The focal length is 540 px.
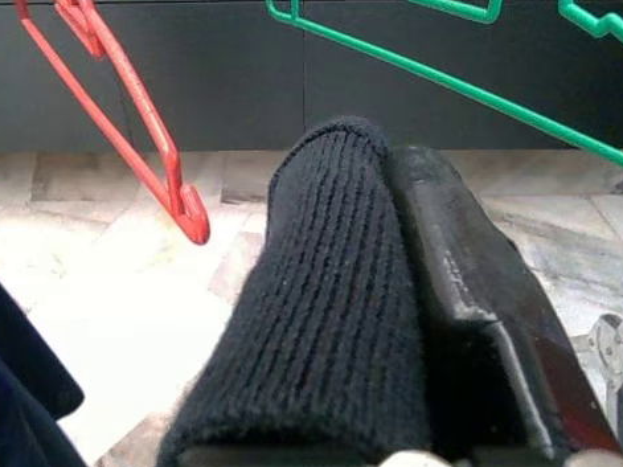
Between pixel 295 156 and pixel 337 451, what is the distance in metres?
0.043

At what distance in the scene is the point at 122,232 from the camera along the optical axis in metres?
1.316

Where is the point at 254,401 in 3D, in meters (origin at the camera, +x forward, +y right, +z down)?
(0.068, -0.007, 0.021)

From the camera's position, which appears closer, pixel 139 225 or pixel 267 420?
pixel 267 420

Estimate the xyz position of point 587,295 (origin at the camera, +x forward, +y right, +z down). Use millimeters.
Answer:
(1140, 581, 130)

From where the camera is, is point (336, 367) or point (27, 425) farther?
point (27, 425)

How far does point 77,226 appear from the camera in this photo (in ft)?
4.368

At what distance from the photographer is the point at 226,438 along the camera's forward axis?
0.067 meters

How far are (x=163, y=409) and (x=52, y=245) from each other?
0.568m

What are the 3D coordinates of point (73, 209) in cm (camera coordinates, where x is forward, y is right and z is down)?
(139.4, -62.5, -6.3)

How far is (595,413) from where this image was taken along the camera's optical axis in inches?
3.29

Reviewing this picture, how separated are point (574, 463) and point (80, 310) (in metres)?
1.169

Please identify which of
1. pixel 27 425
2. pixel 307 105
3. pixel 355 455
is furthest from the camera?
pixel 307 105

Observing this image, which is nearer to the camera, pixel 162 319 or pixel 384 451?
pixel 384 451

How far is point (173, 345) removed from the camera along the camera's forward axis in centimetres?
104.0

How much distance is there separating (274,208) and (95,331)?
1.091 metres

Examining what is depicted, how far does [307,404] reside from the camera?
2.67 inches

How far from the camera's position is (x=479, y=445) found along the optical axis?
8.3 centimetres

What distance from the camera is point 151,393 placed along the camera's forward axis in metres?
0.960

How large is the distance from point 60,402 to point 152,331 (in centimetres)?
32.0

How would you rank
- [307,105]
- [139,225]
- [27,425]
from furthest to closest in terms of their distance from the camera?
[139,225], [307,105], [27,425]

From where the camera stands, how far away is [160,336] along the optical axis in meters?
1.057

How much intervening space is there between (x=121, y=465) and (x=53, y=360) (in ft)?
0.801
